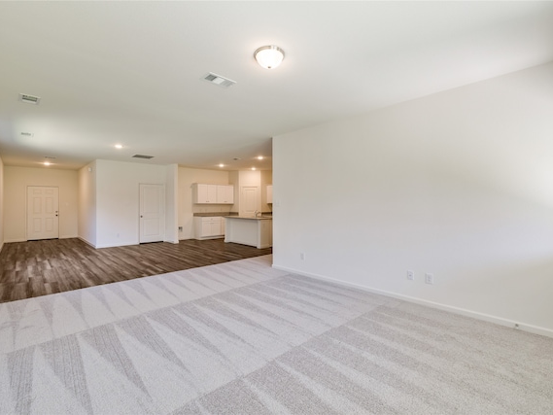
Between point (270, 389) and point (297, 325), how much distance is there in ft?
3.21

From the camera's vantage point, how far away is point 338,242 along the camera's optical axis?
414 centimetres

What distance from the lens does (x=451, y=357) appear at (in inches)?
85.7

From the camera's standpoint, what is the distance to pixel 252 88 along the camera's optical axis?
297 cm

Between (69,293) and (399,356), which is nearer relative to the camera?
(399,356)

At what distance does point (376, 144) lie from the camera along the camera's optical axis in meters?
3.68

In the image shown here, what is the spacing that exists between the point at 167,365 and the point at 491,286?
3292 millimetres

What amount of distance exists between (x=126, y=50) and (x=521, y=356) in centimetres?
421

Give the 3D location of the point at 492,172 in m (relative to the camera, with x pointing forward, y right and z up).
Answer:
(2.81, 2.32, 0.38)

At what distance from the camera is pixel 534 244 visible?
102 inches

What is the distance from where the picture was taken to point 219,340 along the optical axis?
2415mm

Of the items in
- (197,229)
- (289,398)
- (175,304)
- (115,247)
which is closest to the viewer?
(289,398)

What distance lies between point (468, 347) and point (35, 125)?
6.49 metres

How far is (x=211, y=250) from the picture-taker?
23.6 feet

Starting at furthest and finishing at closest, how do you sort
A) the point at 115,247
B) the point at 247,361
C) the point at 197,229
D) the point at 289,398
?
1. the point at 197,229
2. the point at 115,247
3. the point at 247,361
4. the point at 289,398

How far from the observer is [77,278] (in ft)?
14.6

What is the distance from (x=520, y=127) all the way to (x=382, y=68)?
60.8 inches

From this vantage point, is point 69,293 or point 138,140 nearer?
point 69,293

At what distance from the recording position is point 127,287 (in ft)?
13.0

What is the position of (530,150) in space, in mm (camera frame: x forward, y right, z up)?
(2607, 2532, 573)

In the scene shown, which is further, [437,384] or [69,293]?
[69,293]

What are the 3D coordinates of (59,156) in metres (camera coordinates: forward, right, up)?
(6.92, -5.77, 1.35)

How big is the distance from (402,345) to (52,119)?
5.41 meters
